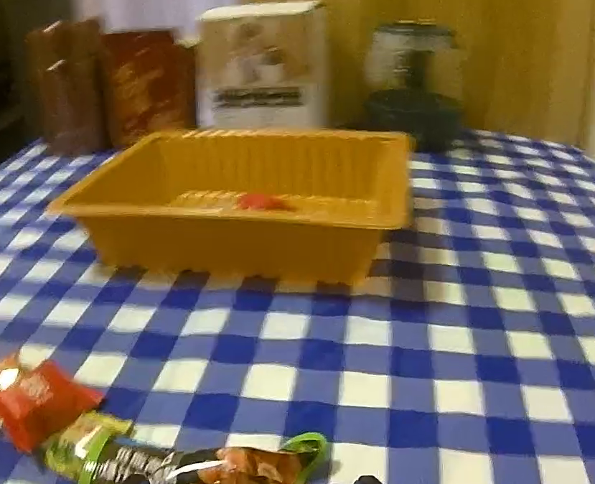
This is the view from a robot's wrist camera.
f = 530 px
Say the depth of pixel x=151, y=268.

About 43.0 cm.

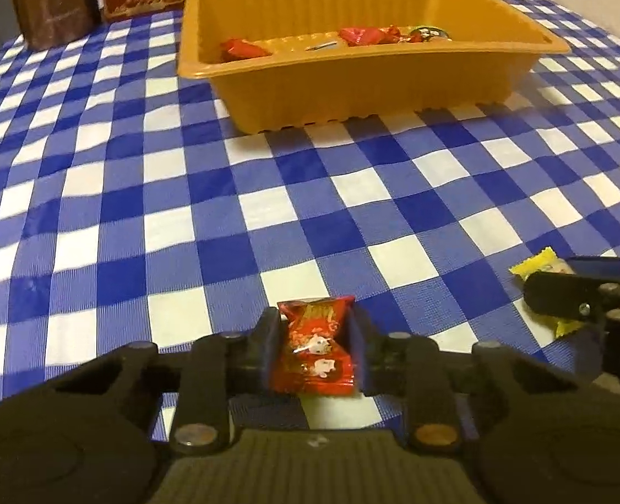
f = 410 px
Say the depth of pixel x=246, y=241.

About 21.0 cm.

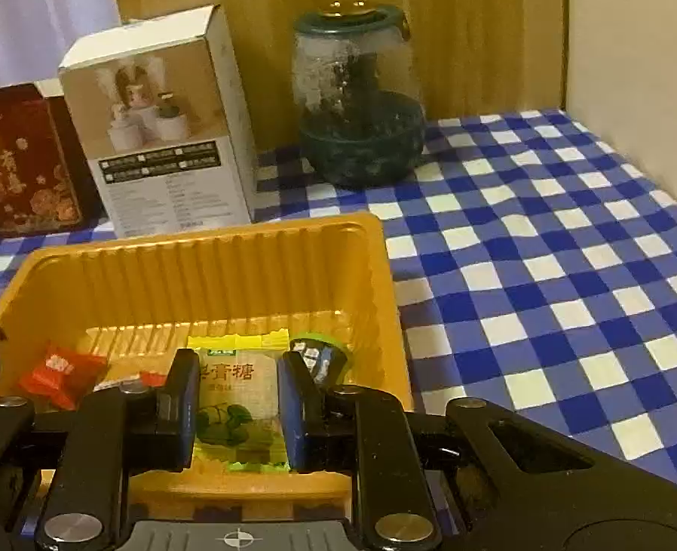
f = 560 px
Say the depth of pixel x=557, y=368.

About 35.1 cm.

